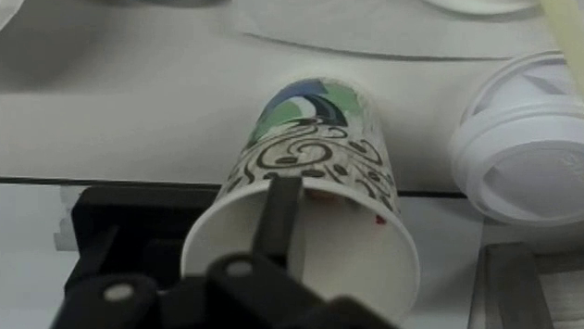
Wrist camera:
Q: Distance, the pale spoon @ (574, 32) to the spot at (361, 176)? Roughly is fine. Tell me briefly.
A: Best guess: 4 in.
Q: ok so the pale spoon @ (574, 32) and the spot at (53, 37), which one is further away from the camera in this shot
Tell me briefly.
A: Probably the spot at (53, 37).
Q: hey which is further back, the spot at (153, 188) or the spot at (218, 217)
Tell me briefly.
A: The spot at (153, 188), I'd say.
Q: For this image, is the spot at (117, 272) less than 10 in away from the camera?
A: No
Q: Give me the depth of the spot at (361, 176). Roughly is fine. Answer in a sentence.
A: It's about 10 in away.
Q: Compute the depth of the spot at (565, 219) in camera coordinates. Roughly is fine. Answer in a sentence.
A: The spot at (565, 219) sits about 13 in away.
Q: What is the depth value of the spot at (55, 111)? Roughly is fine. Answer in a sentence.
A: The camera is 14 in from the spot at (55, 111).
Q: Distance of the spot at (565, 219) relative to the spot at (55, 111)? Roughly is fine. Tell me briefly.
A: About 11 in.
